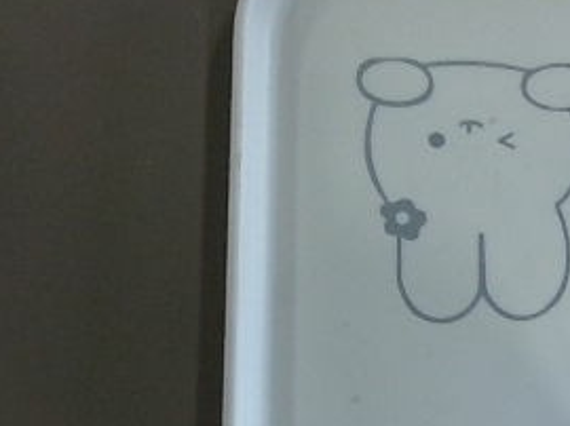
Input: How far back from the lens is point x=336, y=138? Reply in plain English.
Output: 23.3 cm from the camera.
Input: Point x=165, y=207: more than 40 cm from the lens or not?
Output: no
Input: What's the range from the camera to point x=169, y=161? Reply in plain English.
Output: I'd say 23.3 cm.
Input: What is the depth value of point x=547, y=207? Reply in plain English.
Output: Approximately 23.2 cm.
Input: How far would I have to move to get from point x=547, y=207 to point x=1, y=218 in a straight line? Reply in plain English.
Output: approx 12.7 cm
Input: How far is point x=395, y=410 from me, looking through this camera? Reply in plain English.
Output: Estimated at 22.5 cm.
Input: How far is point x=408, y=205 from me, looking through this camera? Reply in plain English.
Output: The camera is 23.1 cm from point x=408, y=205.
